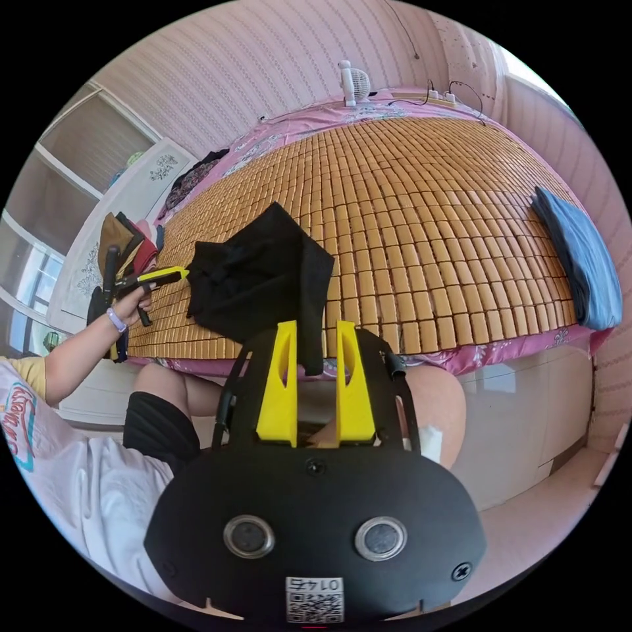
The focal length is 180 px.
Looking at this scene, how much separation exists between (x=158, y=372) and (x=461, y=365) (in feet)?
2.275

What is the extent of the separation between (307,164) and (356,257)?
1.297 feet

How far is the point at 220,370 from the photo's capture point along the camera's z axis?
338 mm

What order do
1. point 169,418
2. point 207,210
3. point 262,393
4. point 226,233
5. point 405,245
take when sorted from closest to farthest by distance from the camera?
point 262,393
point 405,245
point 169,418
point 226,233
point 207,210

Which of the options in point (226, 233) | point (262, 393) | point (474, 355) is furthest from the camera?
point (226, 233)

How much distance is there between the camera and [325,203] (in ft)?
1.082

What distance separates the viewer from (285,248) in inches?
12.33

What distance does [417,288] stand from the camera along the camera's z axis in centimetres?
22.4

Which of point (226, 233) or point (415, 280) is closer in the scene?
point (415, 280)

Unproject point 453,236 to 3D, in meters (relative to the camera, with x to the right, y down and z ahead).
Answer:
(0.211, -0.132, 0.220)

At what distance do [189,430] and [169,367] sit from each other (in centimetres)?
19.6

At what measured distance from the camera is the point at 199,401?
49.5cm

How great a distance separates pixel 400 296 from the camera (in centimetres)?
22.9

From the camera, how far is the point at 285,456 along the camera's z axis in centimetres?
4.7

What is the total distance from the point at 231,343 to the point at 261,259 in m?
0.165

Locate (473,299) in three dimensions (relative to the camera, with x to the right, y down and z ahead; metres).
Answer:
(0.207, -0.030, 0.189)

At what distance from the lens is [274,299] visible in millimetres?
293

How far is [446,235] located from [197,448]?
26.22 inches

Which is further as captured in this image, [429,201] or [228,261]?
[228,261]

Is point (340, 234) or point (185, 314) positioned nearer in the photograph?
point (340, 234)

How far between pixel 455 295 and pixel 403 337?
0.303 feet

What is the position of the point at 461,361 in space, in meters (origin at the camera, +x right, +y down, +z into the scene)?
(0.197, 0.054, 0.202)

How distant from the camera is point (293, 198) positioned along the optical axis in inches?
15.06
